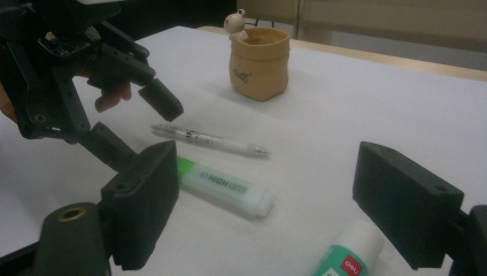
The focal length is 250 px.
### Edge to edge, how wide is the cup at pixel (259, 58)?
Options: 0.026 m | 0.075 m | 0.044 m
0.075 m

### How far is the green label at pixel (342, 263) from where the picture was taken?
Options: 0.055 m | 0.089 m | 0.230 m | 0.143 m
0.143 m

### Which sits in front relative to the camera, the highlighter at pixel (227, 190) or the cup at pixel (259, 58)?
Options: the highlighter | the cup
the highlighter

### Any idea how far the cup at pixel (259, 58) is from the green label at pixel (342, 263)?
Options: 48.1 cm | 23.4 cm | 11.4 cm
23.4 cm

